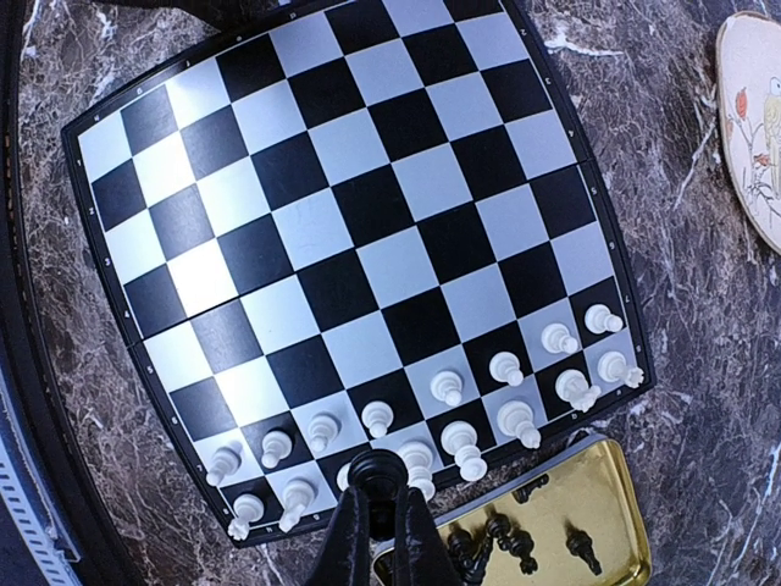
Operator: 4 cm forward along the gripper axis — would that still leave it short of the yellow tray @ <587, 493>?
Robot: yep
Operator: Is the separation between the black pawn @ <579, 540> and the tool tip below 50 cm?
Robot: yep
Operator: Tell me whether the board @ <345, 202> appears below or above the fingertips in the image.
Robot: above
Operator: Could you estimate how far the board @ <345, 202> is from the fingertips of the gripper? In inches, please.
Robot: 5.7 in
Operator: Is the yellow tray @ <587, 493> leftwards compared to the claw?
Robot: nope
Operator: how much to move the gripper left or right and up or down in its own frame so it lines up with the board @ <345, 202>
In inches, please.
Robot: left by 0.7 in / up by 1.6 in
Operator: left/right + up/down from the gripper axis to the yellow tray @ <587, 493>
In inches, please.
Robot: right by 5.5 in / down by 5.3 in
